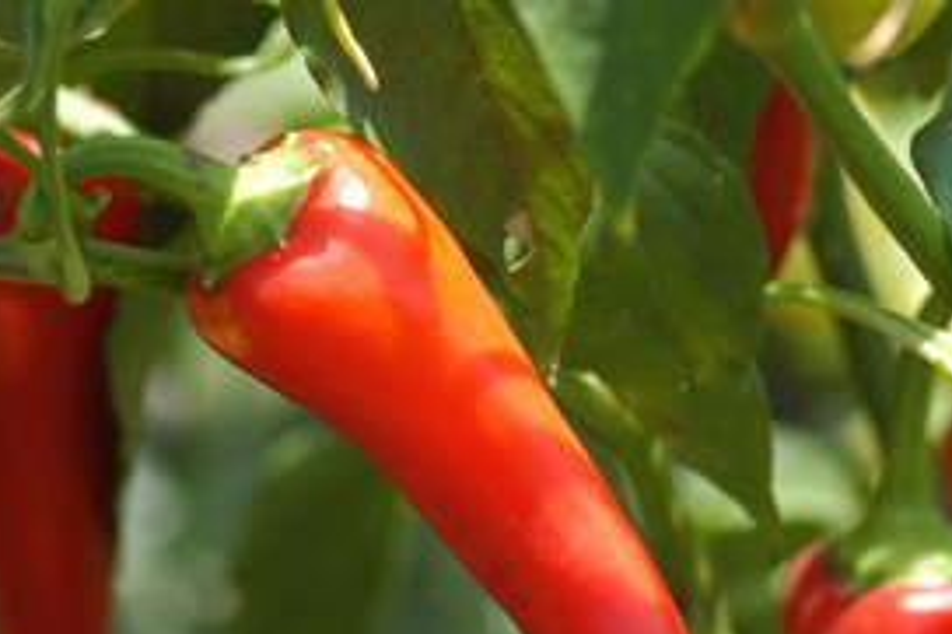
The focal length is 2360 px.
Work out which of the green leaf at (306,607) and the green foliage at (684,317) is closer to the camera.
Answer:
the green foliage
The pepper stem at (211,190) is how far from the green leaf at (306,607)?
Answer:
235 mm
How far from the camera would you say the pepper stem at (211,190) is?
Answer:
341 mm
